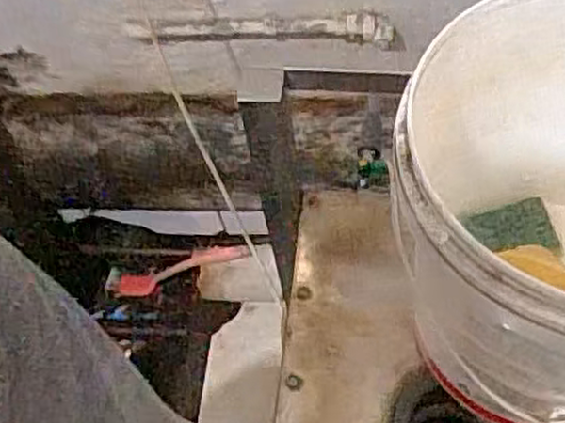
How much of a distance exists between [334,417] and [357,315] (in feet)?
0.35

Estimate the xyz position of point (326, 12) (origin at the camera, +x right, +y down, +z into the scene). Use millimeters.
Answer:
(70, -305, 1110)

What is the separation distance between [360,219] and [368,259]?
5.4cm

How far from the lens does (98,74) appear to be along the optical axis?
127.9 centimetres

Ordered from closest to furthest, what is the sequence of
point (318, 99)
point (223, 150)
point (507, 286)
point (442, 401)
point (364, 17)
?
point (507, 286), point (442, 401), point (364, 17), point (318, 99), point (223, 150)

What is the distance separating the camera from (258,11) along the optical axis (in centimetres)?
112.9

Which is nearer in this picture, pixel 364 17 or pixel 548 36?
pixel 548 36

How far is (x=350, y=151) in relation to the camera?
132.6 cm

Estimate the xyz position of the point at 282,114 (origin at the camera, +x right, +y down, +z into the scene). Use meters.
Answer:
(0.003, -0.172, 1.292)

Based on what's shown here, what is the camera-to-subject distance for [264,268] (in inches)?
63.41

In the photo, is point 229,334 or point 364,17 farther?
point 229,334

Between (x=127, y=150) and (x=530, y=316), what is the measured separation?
3.509 ft

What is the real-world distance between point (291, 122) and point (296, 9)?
0.24 meters

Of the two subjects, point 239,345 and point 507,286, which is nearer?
point 507,286

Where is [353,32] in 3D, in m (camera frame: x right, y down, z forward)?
(0.113, -0.279, 1.121)

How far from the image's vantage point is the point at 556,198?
753 millimetres

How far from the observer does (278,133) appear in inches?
52.22

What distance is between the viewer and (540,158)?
2.373 feet

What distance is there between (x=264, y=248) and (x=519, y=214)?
882 millimetres

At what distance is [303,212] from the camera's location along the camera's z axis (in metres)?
0.83

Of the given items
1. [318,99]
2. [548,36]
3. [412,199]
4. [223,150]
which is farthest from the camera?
[223,150]

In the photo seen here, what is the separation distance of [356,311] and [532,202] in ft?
0.75

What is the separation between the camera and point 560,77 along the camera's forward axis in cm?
63.9
